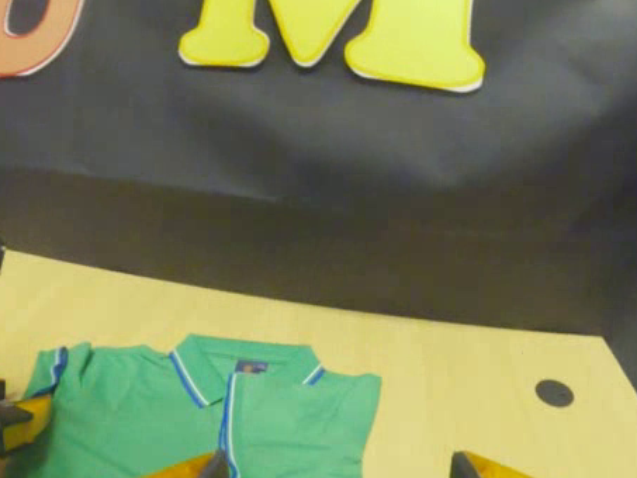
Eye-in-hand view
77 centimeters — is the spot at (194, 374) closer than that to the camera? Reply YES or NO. YES
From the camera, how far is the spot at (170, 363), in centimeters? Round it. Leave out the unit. 48
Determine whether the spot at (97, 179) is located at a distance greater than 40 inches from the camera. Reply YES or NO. NO
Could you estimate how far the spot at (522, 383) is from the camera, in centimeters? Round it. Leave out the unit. 50
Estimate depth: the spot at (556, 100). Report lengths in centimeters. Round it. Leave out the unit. 42
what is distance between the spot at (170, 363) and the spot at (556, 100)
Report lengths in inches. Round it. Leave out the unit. 21
